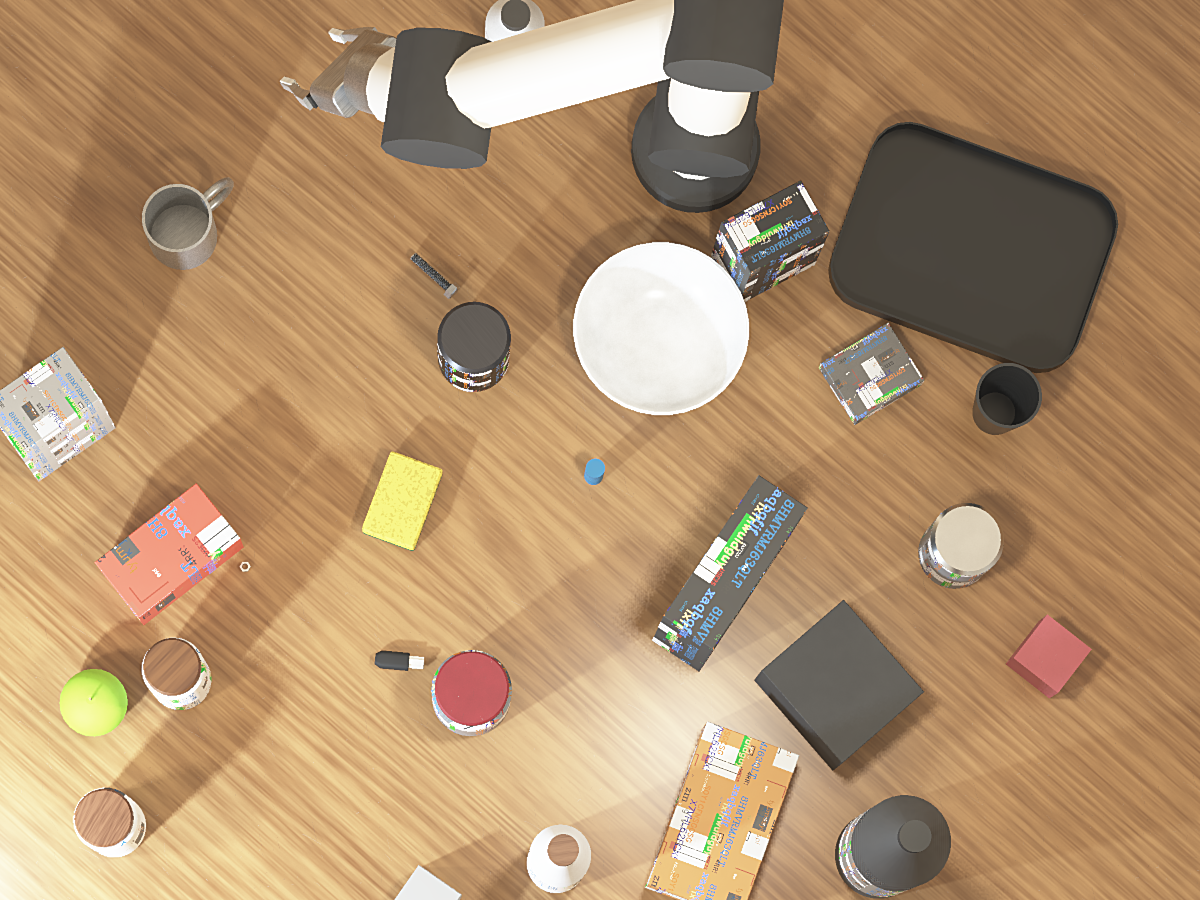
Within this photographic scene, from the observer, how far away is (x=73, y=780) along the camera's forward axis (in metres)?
3.756

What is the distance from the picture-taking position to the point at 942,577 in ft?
12.368

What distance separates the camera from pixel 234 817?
3756mm

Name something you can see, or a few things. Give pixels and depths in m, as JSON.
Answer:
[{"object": "box", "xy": [169, 554], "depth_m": 3.728}]

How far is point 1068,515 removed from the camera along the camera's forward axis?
3.840 meters

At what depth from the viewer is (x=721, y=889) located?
3696mm

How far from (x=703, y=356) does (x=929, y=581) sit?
32.9 cm

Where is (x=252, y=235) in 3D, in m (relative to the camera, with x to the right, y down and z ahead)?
(-0.361, -0.223, 3.855)

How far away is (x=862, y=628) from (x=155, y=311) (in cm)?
79.9

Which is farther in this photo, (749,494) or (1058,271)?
(1058,271)

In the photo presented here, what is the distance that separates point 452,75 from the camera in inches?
138.10

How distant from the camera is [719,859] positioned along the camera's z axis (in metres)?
3.701

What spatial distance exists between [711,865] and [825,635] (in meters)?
0.256

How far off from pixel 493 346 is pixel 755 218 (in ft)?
0.959

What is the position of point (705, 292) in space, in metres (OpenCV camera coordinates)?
(0.109, -0.163, 3.843)

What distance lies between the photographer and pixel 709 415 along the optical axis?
3.843 metres
